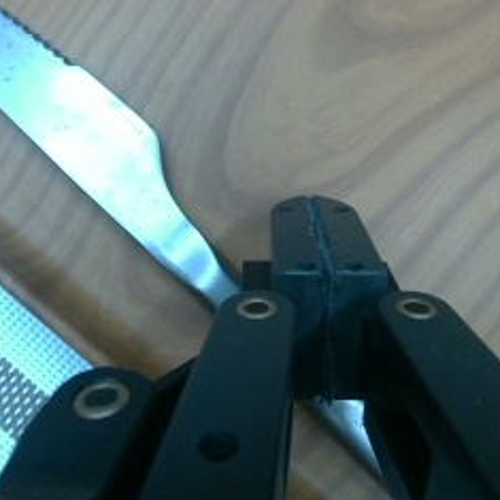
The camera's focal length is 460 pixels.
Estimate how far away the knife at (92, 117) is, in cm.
11.0
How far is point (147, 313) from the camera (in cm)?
10.7
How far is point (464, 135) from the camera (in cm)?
12.3
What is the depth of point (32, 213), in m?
0.107
